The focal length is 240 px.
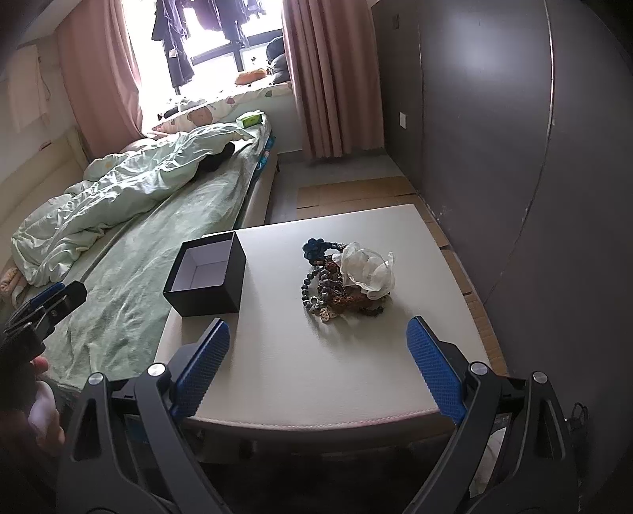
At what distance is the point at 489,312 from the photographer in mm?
677

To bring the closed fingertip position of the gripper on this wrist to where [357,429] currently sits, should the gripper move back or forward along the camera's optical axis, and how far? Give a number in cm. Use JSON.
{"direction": "forward", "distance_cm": 6.8}

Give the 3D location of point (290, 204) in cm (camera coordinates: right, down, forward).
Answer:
(-15.8, -28.7, 139.9)

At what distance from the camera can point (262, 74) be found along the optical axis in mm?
1833

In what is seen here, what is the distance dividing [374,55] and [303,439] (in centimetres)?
188.1

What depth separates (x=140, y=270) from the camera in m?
0.45

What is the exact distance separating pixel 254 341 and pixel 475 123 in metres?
0.85

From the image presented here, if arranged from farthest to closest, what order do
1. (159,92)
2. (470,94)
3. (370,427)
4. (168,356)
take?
1. (159,92)
2. (470,94)
3. (168,356)
4. (370,427)

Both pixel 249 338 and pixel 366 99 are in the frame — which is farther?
pixel 366 99

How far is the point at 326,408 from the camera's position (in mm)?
220

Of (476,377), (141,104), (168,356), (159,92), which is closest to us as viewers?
(476,377)

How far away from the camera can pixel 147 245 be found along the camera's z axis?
514 mm

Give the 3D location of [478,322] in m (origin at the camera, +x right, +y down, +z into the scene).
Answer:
(0.553, 0.234, 0.678)

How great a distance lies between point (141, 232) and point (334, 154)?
1434 millimetres

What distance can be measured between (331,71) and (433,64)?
32.26 inches

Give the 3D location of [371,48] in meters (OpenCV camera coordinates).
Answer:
(0.363, -1.379, 1.167)

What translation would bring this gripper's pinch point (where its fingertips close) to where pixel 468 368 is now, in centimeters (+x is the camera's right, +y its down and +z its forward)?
(5.2, 0.4, -6.3)

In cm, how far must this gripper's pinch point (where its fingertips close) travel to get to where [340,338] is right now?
17.0

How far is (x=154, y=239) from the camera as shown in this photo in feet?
1.75

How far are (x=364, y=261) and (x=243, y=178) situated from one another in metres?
0.72

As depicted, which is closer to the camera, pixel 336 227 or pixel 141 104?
pixel 336 227

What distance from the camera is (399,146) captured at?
56.04 inches

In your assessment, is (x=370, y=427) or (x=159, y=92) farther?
(x=159, y=92)

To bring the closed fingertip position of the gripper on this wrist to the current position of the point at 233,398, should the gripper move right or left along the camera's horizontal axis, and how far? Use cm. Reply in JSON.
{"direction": "left", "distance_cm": 9.9}

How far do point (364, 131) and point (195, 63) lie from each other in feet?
6.99

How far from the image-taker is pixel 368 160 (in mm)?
1695

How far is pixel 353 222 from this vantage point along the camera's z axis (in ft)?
1.46
